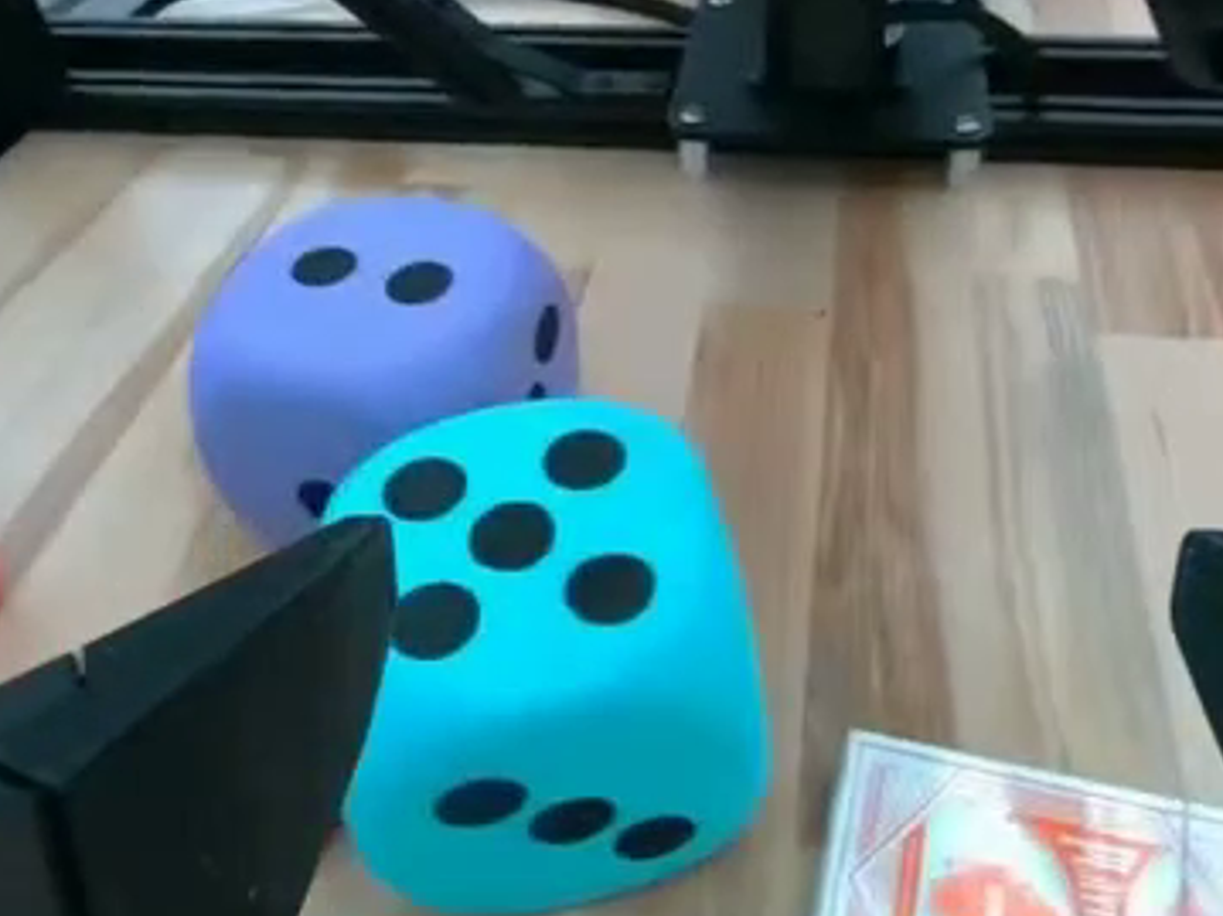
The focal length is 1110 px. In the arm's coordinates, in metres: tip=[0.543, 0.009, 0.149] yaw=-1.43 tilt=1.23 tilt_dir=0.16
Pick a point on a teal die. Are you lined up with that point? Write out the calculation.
Teal die: at (560, 778)
Going straight down, the gripper lands: below the image
Gap right in the image: about -0.037 m
Gap up in the image: about 0.037 m
Image right, in the arm's axes = (cos(yaw), sin(yaw)) = (cos(-1.43), sin(-1.43)) = (0.140, -0.990)
Image up, in the arm's axes = (-sin(yaw), cos(yaw)) = (0.990, 0.140)
Move = gap right * image right + gap up * image up = -0.037 * (0.140, -0.990) + 0.037 * (0.990, 0.140) = (0.031, 0.042) m
Target = tip + move = (0.543, 0.009) + (0.031, 0.042) = (0.574, 0.051) m
Distance to move = sqrt(0.031^2 + 0.042^2) = 0.052 m
Lined up (within 0.02 m)? 0.052 >= 0.02, so no
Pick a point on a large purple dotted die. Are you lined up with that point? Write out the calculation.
Large purple dotted die: at (386, 325)
Going straight down, the gripper lands: below the image
Gap right in the image: about -0.086 m
Gap up in the image: about 0.140 m
Image right, in the arm's axes = (cos(yaw), sin(yaw)) = (cos(-1.43), sin(-1.43)) = (0.140, -0.990)
Image up, in the arm's axes = (-sin(yaw), cos(yaw)) = (0.990, 0.140)
Move = gap right * image right + gap up * image up = -0.086 * (0.140, -0.990) + 0.140 * (0.990, 0.140) = (0.127, 0.105) m
Target = tip + move = (0.543, 0.009) + (0.127, 0.105) = (0.670, 0.114) m
Distance to move = sqrt(0.127^2 + 0.105^2) = 0.165 m
Lined up (within 0.02 m)? 0.165 >= 0.02, so no
